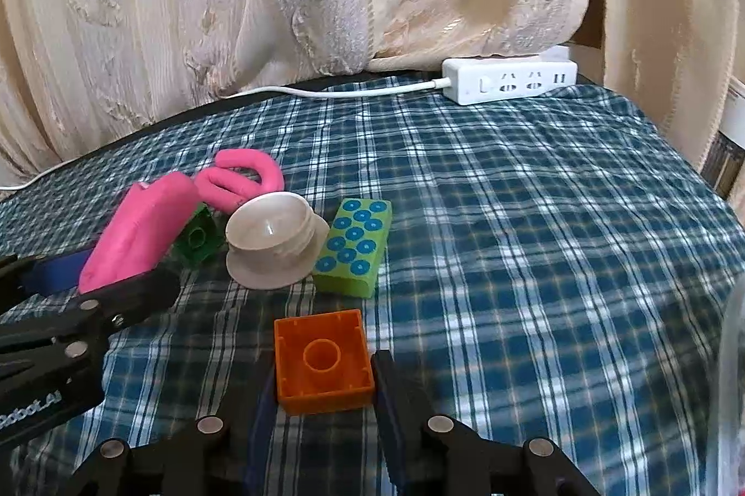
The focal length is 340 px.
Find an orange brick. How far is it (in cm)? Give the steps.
Position in the image: (324, 361)
Opposite edges: (316, 314), (328, 412)
Size in pixels = √((328 − 316)² + (412 − 314)²) = 99 px
Actual size ≈ 3.4 cm
Distance from the camera = focal length × actual size / size in pixels = 340 × 3.4 / 99 = 11.7 cm
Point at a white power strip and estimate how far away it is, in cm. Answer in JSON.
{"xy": [509, 80], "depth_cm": 27.8}
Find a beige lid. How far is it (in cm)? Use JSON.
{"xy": [272, 237], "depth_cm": 17.8}
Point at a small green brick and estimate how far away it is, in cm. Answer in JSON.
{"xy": [200, 240], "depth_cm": 20.3}
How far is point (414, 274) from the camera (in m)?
0.17
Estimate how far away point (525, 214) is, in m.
0.18
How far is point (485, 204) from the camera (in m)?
0.20
